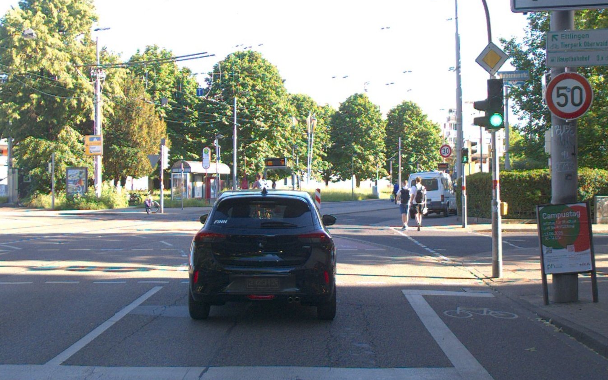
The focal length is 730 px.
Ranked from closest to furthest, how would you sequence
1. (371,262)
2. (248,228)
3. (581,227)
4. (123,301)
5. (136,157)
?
1. (248,228)
2. (123,301)
3. (371,262)
4. (581,227)
5. (136,157)

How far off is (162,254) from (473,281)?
701cm

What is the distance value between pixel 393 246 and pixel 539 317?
9.57 metres

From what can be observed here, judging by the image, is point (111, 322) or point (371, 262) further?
point (371, 262)

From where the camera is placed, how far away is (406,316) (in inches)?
338

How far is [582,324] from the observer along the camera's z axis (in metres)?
7.86

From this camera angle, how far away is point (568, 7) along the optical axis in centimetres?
932

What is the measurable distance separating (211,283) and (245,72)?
5960cm

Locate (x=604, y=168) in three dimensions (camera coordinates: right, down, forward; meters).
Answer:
(11.98, -0.80, 29.15)

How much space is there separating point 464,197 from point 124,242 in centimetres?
1391

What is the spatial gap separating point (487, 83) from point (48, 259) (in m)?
9.06

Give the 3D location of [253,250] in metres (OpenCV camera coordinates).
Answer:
(-0.54, 0.62, 7.81)

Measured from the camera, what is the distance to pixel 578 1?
9317 millimetres

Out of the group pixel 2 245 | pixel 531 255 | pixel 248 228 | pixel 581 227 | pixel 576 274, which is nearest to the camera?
pixel 248 228

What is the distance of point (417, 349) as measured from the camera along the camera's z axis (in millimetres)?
6950

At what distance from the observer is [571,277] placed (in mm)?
12104

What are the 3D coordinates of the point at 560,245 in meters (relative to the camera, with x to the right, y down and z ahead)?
(6.70, 1.38, 19.10)

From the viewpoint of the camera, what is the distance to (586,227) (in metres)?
26.5

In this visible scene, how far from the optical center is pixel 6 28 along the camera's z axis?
48371 mm

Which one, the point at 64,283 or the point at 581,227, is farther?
the point at 581,227

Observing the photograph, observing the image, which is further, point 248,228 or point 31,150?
point 31,150

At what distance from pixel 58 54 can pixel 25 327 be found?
4358 cm

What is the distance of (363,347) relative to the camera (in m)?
7.03
